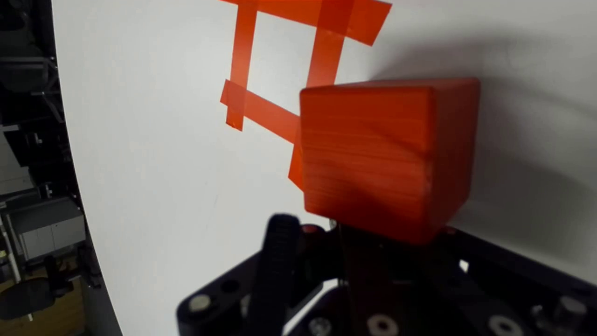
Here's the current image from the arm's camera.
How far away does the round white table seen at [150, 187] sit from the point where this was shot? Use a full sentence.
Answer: The round white table seen at [150, 187] is at a depth of 36.6 centimeters.
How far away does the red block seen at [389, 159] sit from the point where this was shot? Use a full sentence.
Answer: The red block seen at [389, 159] lies at roughly 10.1 centimeters from the camera.
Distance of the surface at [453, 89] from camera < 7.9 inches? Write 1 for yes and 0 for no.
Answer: 1
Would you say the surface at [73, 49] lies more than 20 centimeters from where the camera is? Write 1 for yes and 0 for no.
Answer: 1
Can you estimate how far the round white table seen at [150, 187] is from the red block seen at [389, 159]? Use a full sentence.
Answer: The real-world distance between the red block seen at [389, 159] and the round white table seen at [150, 187] is approximately 32.9 centimeters.
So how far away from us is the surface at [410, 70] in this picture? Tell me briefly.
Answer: The depth of the surface at [410, 70] is 14.0 centimeters.
